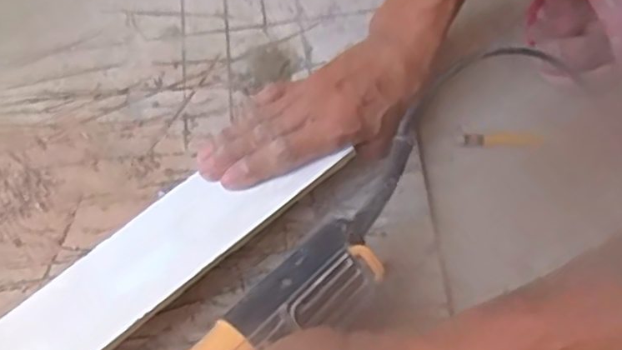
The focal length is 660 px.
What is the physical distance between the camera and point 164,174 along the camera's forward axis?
1.485ft

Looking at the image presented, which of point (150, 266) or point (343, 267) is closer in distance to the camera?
point (343, 267)

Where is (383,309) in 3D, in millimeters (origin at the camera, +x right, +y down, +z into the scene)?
(44, 85, 427)

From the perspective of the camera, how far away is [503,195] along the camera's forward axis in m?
0.479

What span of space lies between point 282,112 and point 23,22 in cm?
21.6

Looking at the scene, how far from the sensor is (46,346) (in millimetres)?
379

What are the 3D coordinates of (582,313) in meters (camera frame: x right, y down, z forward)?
(0.119, 0.061, 0.304)

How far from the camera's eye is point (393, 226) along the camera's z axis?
448 millimetres

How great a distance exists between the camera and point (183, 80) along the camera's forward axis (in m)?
0.479

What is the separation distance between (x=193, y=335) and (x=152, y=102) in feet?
0.555

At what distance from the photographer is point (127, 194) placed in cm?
44.5

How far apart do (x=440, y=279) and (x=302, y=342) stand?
0.486 ft

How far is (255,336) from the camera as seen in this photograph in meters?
0.340

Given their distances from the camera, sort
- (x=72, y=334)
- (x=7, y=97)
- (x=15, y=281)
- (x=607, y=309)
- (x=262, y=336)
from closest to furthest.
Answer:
1. (x=607, y=309)
2. (x=262, y=336)
3. (x=72, y=334)
4. (x=15, y=281)
5. (x=7, y=97)

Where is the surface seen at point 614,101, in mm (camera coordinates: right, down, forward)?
(218, -54, 497)

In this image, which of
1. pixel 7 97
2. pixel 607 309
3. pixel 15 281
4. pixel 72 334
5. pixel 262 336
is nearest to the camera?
pixel 607 309

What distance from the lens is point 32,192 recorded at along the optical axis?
44.1 cm

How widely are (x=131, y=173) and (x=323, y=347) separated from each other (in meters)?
0.200

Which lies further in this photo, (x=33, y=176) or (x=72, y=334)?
(x=33, y=176)

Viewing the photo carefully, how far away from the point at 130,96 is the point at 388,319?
0.784 ft

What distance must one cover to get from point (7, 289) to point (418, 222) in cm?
27.5

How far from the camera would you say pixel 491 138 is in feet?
1.601

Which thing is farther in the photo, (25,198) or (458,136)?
(458,136)
